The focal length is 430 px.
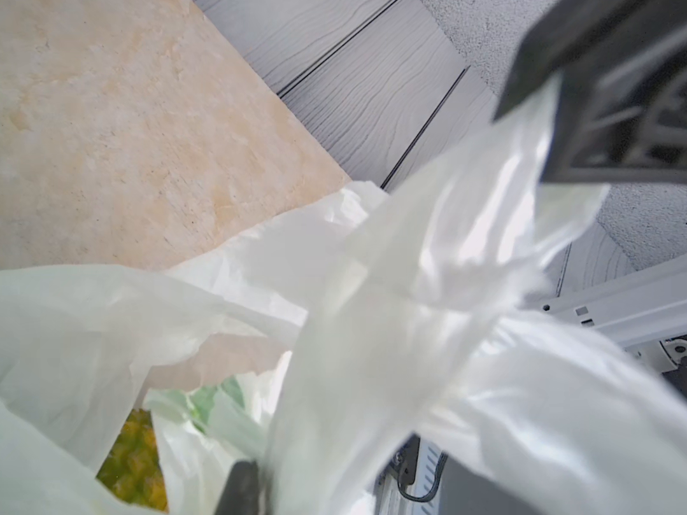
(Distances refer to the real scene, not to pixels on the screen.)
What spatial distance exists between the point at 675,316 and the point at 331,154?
1.480 feet

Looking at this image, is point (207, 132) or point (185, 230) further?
point (207, 132)

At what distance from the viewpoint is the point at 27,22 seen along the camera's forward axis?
1.115 ft

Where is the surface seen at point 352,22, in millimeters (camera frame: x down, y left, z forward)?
(-318, -10, 615)

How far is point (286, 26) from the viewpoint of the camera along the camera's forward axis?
1.977 feet

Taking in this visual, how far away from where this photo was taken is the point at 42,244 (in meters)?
0.283

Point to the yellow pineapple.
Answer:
[135, 463]

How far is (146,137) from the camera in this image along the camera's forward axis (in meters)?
0.393

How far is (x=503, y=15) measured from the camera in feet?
2.039

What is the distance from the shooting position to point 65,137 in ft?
1.074

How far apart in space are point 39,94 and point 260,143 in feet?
0.847

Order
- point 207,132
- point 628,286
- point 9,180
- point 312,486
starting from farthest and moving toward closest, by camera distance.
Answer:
1. point 207,132
2. point 628,286
3. point 9,180
4. point 312,486

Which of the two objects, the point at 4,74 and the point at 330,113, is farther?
the point at 330,113

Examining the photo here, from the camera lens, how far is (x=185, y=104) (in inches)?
17.83

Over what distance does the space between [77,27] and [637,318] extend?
557mm

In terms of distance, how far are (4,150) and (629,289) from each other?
0.512 metres

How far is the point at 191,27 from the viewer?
516mm

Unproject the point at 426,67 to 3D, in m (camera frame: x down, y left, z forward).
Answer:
(-0.264, -0.116, 0.656)
